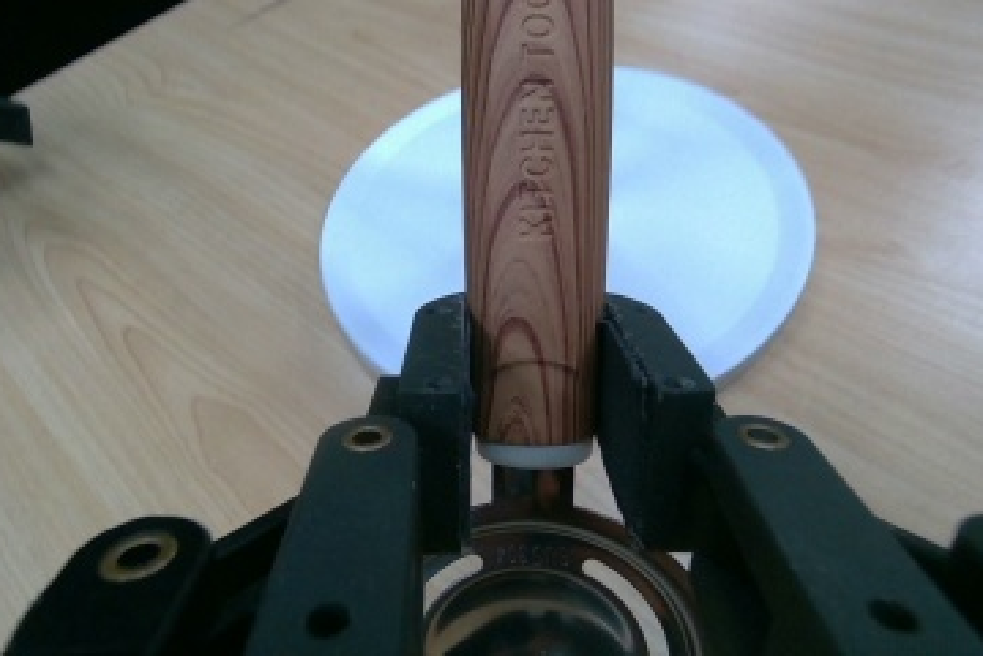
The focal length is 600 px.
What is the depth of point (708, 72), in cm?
31.7
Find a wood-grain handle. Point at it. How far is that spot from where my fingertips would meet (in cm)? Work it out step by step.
Where the fingertips would meet: at (545, 362), depth: about 11.2 cm
Wood-grain handle: at (536, 217), depth: about 9.0 cm
Forward = object depth - fingertip depth = 9.0 - 11.2 = -2.2 cm
Right of the fingertips: about -0.3 cm
Down from the fingertips: about -2.3 cm
Straight-line distance = sqrt(forward^2 + right^2 + down^2) = sqrt((-2.2)^2 + (-0.3)^2 + (-2.3)^2) = 3.2 cm
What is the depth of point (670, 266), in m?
0.230
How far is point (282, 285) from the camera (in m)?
0.266
